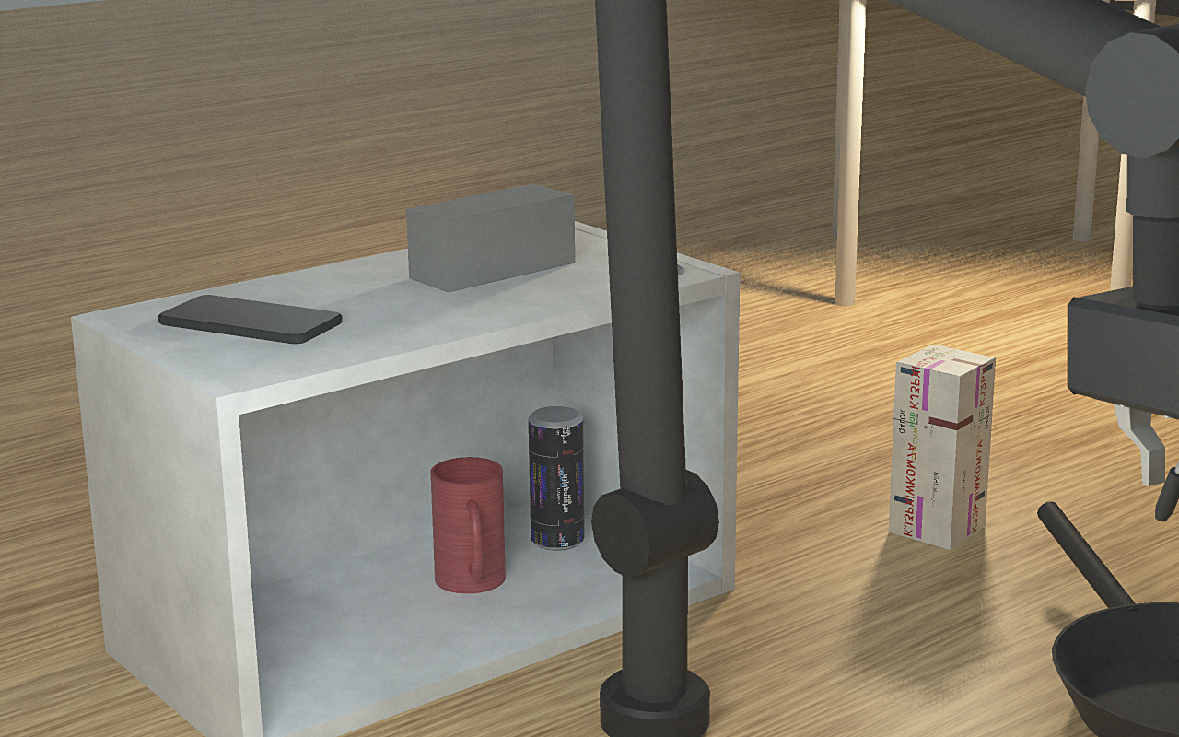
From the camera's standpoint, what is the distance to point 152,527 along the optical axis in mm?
1529

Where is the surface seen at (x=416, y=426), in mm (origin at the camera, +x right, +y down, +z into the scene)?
(-169, 57, 1829)

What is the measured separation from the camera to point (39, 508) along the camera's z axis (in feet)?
6.51

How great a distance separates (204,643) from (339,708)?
0.415 ft

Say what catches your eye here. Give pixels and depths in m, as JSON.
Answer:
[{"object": "can", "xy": [556, 477], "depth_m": 1.801}, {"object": "mug", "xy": [468, 524], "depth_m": 1.719}]

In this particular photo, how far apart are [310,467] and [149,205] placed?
63.51 inches

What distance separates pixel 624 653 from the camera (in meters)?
1.51

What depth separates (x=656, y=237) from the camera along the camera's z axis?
139.6 centimetres

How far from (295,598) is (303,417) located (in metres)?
0.17

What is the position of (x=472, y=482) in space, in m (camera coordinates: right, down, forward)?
(-0.111, 0.108, 1.774)

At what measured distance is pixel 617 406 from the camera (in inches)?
57.10

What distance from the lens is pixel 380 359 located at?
146.3 cm

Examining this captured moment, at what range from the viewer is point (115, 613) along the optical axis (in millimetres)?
1636

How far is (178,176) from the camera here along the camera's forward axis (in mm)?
3464

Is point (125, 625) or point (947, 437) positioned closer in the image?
point (125, 625)

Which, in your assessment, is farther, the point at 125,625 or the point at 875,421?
the point at 875,421

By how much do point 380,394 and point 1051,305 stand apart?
1.21 metres

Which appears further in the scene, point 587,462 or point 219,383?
point 587,462
